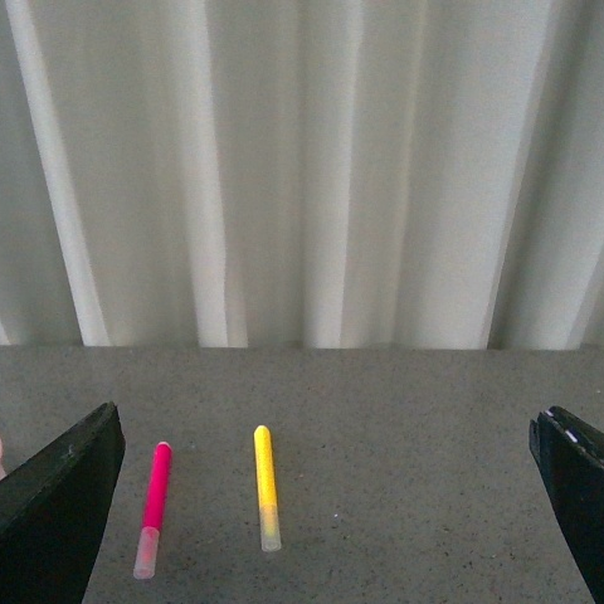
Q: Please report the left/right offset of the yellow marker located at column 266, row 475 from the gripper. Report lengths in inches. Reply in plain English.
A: The sideways correction needed to align the end effector with the yellow marker located at column 266, row 475 is 0.8 inches to the left.
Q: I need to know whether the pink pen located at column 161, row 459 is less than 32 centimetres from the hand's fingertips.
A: no
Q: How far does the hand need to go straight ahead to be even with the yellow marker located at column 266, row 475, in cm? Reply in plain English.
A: The gripper's remaining advance to be level with the yellow marker located at column 266, row 475 is 23.4 centimetres.
